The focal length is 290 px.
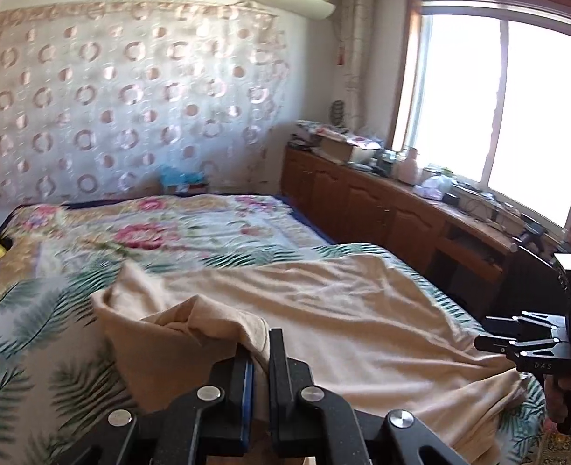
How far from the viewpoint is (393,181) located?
5.465 ft

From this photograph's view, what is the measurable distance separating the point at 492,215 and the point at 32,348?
1.764 metres

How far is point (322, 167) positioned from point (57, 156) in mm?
1819

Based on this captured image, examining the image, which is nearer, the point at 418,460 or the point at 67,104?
the point at 418,460

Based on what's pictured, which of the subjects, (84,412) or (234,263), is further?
(234,263)

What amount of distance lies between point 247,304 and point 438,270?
130.7 centimetres

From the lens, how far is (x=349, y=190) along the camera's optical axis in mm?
1784

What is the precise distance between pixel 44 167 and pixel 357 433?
83.64 inches

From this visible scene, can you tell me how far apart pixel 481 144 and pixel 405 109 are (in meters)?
0.614

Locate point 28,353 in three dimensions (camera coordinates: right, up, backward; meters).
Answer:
(-0.253, -0.111, -0.179)

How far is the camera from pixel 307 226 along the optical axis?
4.574ft

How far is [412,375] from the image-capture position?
26.1 centimetres

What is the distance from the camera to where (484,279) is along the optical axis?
1.159 metres

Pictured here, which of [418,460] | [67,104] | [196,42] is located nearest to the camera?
[418,460]

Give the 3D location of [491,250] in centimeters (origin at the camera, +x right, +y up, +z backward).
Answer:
(96.5, -4.9, -109.4)

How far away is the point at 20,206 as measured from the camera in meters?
0.978

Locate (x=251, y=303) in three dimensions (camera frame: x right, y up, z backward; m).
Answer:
(-0.040, -0.083, -0.331)

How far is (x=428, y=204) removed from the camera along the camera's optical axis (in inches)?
52.20

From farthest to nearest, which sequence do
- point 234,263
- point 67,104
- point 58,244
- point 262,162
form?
1. point 262,162
2. point 67,104
3. point 58,244
4. point 234,263

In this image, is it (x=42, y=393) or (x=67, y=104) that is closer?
(x=42, y=393)

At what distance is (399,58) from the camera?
1710 millimetres

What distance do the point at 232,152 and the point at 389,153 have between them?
1.129 m

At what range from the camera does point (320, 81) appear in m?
2.198
